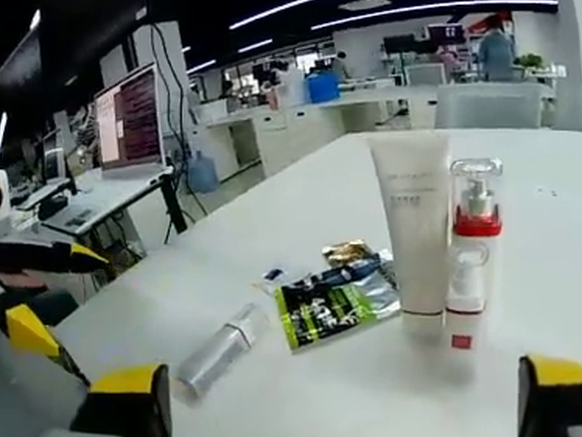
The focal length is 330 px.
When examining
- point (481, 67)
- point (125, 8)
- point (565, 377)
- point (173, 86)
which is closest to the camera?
point (565, 377)

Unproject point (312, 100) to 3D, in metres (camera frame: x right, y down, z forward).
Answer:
(0.175, -1.118, 2.952)

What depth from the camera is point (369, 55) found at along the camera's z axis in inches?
205.81

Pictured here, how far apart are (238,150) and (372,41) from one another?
3258 mm

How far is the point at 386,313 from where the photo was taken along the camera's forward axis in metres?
0.32

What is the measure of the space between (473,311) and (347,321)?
0.525ft

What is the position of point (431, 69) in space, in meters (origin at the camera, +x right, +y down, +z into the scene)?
(1.398, -1.558, 2.887)

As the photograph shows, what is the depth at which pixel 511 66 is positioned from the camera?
2806mm

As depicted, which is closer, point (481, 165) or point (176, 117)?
point (481, 165)

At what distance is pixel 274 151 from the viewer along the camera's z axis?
10.154ft

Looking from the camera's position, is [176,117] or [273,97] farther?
[176,117]

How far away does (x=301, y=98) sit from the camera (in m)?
2.98

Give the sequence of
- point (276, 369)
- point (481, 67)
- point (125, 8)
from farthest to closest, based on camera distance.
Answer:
point (481, 67), point (125, 8), point (276, 369)

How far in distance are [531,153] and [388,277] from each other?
0.60 metres

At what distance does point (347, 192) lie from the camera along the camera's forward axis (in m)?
0.67

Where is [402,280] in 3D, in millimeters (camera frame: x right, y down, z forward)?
(94, 53, 263)

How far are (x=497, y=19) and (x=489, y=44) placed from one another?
2.12 meters

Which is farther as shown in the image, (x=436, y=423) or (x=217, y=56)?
(x=217, y=56)

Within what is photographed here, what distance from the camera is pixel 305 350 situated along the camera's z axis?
1.013 feet

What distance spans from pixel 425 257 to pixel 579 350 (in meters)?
0.18

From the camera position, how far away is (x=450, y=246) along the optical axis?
223mm

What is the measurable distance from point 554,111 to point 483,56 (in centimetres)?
226.0

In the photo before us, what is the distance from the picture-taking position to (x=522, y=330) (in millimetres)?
239
